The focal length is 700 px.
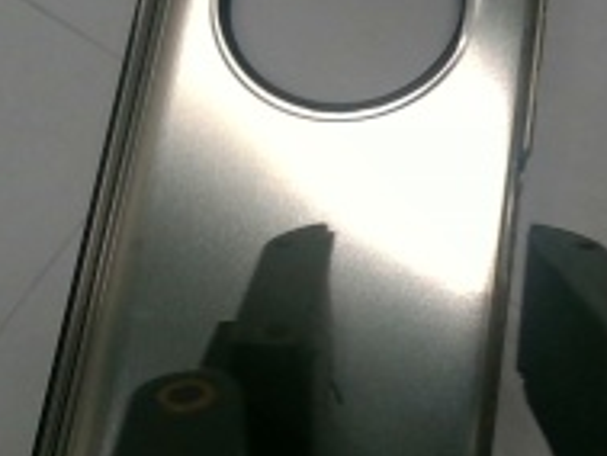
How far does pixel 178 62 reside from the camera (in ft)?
0.51

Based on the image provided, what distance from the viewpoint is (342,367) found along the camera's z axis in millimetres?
118

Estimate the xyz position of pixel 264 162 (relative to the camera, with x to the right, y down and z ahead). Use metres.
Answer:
(-0.008, -0.013, 0.146)

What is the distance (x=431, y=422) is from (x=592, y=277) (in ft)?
0.14

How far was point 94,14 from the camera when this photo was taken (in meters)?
0.16

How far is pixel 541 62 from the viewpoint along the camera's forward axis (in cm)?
14.3

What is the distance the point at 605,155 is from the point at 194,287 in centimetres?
8.7

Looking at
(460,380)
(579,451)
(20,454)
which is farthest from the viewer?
(20,454)

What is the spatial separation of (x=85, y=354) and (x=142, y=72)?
0.200 ft

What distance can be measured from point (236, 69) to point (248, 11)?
0.59 inches

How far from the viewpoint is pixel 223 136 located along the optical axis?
0.489 feet

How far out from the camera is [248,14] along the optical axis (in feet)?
0.51

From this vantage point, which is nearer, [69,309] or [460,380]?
[460,380]

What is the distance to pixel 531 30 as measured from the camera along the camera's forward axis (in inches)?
5.69

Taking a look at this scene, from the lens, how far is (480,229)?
0.14m

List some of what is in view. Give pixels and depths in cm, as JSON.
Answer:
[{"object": "plate", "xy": [361, 168], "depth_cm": 14.2}]

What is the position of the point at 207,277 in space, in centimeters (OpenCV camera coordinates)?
(-1.9, 1.0, 14.2)

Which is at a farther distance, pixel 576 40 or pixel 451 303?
pixel 576 40
